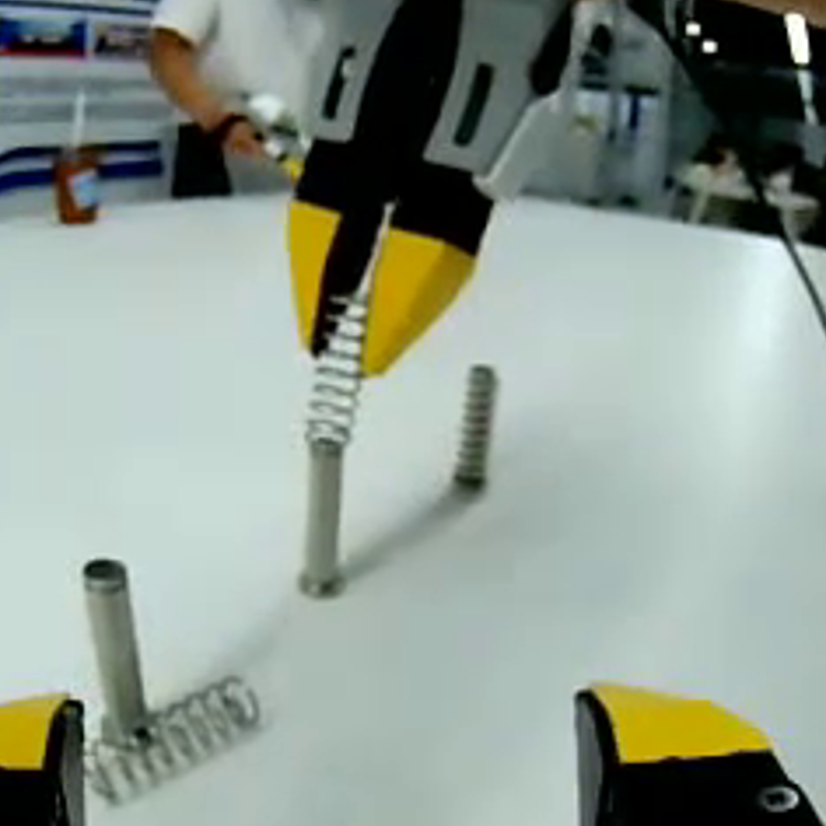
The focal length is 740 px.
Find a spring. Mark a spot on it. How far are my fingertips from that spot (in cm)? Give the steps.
Where the fingertips would meet: pixel (335, 703), depth ~ 11.6 cm
Spring: pixel (334, 404), depth ~ 24.5 cm
Ahead = object depth - fingertip depth = 24.5 - 11.6 = 12.9 cm
Right of the fingertips ~ 0.3 cm
Down from the fingertips ~ -4.3 cm
Straight-line distance = sqrt(ahead**2 + right**2 + down**2) = sqrt(12.9**2 + 0.3**2 + (-4.3)**2) = 13.6 cm
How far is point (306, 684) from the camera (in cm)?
21.2
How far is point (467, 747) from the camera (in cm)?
18.7
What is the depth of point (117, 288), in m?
0.677
